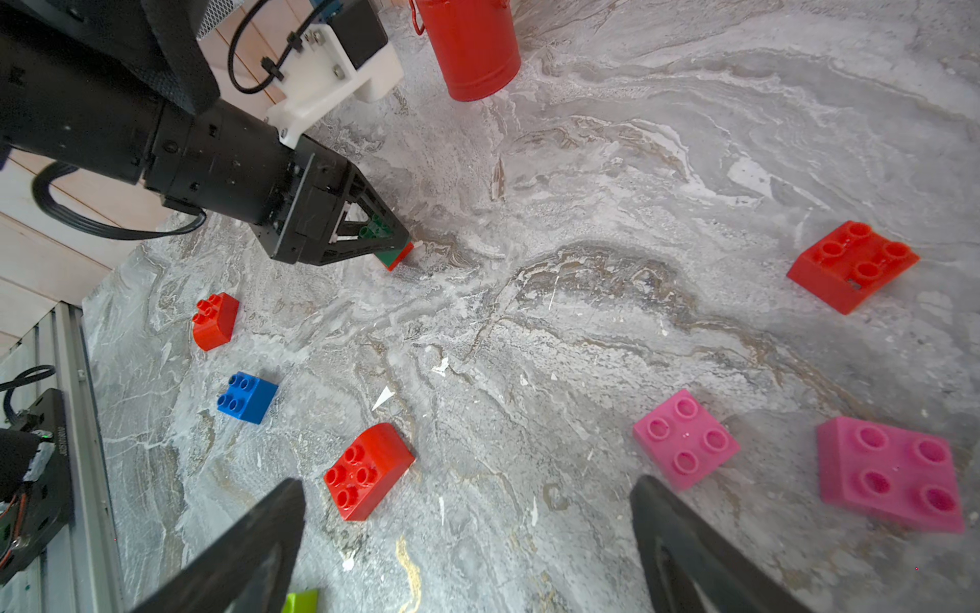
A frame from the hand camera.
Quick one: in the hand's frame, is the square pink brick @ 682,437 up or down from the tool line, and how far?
Down by 4.0 cm
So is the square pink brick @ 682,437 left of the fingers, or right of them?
Right
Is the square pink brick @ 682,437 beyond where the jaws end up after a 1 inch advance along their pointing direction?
Yes
